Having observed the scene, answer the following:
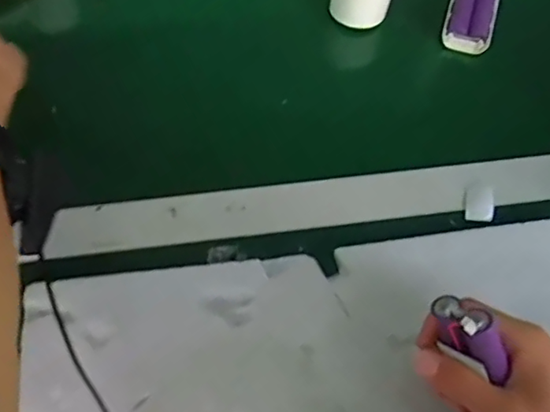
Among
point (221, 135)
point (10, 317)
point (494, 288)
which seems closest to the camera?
point (10, 317)

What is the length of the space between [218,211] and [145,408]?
158 mm

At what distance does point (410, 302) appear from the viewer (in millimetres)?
410

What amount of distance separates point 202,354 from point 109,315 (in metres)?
0.070

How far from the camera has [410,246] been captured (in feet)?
1.388

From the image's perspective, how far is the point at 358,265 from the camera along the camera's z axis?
41.9cm

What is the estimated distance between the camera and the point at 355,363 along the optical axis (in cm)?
39.3

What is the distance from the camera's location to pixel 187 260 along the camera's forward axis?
0.428m

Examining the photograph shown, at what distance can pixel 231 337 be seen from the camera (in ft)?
1.286

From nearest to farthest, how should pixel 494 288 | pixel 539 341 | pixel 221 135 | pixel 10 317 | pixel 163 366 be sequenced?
pixel 10 317 < pixel 539 341 < pixel 163 366 < pixel 494 288 < pixel 221 135

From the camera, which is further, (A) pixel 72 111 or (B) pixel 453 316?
(A) pixel 72 111

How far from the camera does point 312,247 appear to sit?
1.427ft

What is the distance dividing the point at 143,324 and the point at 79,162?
0.275m

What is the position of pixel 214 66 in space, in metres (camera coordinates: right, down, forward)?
(-0.060, -0.138, 0.559)

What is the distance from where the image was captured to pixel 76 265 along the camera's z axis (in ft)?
1.361

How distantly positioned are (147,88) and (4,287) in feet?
1.082

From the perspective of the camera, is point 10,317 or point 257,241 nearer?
point 10,317

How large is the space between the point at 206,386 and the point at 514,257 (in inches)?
9.43

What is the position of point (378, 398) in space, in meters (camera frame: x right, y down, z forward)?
(0.068, 0.126, 0.383)

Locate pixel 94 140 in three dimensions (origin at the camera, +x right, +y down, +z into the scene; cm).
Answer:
(-19.4, -7.0, 60.3)

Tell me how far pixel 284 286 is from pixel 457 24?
1.014 ft

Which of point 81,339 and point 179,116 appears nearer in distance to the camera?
point 81,339

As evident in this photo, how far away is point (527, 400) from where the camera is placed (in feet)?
1.064
